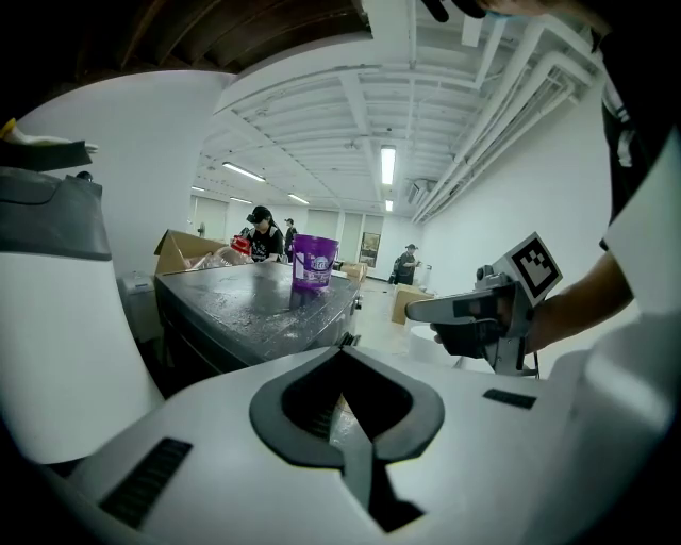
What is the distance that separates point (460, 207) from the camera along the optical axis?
2.371m

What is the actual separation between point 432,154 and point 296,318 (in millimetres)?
2967

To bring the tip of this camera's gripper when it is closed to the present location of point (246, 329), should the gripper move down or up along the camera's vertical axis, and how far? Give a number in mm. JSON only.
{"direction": "down", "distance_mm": 45}

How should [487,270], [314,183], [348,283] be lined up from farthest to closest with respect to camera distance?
[314,183] → [348,283] → [487,270]

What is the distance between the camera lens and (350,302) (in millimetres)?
477

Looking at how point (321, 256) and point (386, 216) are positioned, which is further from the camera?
point (386, 216)

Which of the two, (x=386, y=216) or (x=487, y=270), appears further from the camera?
(x=386, y=216)

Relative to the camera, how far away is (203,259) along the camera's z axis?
0.759 m

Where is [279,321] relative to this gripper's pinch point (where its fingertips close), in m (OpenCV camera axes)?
(-0.124, 0.044, 0.180)

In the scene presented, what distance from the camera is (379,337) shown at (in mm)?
2282

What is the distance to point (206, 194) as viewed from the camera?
389.6 centimetres

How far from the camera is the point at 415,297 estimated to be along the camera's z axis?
2685 millimetres

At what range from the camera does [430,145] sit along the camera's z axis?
1.770 m

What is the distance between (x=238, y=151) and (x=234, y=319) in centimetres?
373.7

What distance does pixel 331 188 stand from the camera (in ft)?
14.655

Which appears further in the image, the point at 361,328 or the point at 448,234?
the point at 448,234

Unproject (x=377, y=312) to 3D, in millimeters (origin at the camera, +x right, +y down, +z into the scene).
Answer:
(759, 840, 3174)

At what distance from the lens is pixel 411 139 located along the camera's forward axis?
1.772 meters

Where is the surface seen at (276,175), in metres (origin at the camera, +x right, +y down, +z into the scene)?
(-1.669, -2.525, 3.702)

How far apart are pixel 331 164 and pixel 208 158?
2.850 metres

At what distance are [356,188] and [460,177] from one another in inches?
114.91

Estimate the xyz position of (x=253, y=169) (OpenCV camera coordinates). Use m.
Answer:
(-2.169, -2.564, 3.391)

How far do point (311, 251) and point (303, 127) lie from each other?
8.043 ft

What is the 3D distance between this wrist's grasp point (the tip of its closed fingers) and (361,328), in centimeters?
257.6

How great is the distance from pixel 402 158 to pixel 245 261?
2.754 meters

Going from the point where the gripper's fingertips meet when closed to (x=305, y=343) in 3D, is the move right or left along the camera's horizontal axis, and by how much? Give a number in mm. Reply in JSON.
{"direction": "left", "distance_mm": 62}

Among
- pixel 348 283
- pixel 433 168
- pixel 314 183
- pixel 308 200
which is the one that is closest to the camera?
pixel 348 283
